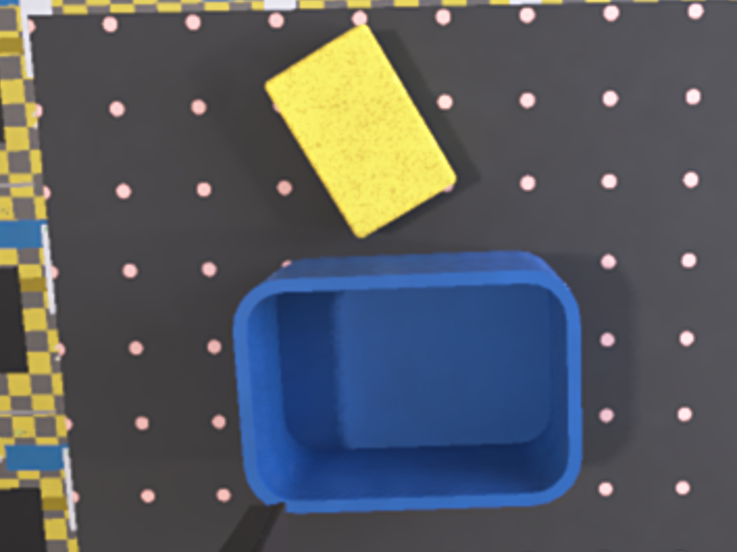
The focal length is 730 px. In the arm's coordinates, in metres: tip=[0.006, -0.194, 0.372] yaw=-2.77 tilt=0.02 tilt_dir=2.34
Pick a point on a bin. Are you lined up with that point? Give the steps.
Bin: at (409, 382)
Spot straight below the gripper: (466, 241)
Error right in the picture ≈ -0.039 m
Error up in the picture ≈ -0.086 m
Picture right, in the arm's axes = (cos(yaw), sin(yaw)) = (cos(-2.77), sin(-2.77)) = (-0.932, -0.363)
Picture up, in the arm's axes = (-sin(yaw), cos(yaw)) = (0.363, -0.932)
Move = error right × picture right + error up × picture up = -0.039 × (-0.932, -0.363) + (-0.086) × (0.363, -0.932) = (0.005, 0.094) m
Target = tip + move = (0.006, -0.194) + (0.005, 0.094) = (0.011, -0.100) m
Length of the move = √(0.005² + 0.094²) = 0.094 m
Lined up (within 0.02 m)? 0.094 ≥ 0.02, so no
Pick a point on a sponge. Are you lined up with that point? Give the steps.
Sponge: at (361, 132)
Spot straight below the gripper: (466, 241)
Error right in the picture ≈ -0.057 m
Error up in the picture ≈ 0.067 m
Picture right, in the arm's axes = (cos(yaw), sin(yaw)) = (cos(-2.77), sin(-2.77)) = (-0.932, -0.363)
Picture up, in the arm's axes = (-sin(yaw), cos(yaw)) = (0.363, -0.932)
Move = error right × picture right + error up × picture up = -0.057 × (-0.932, -0.363) + 0.067 × (0.363, -0.932) = (0.077, -0.042) m
Target = tip + move = (0.006, -0.194) + (0.077, -0.042) = (0.083, -0.236) m
Length of the move = √(0.077² + (-0.042)²) = 0.088 m
Lined up (within 0.02 m)? 0.088 ≥ 0.02, so no
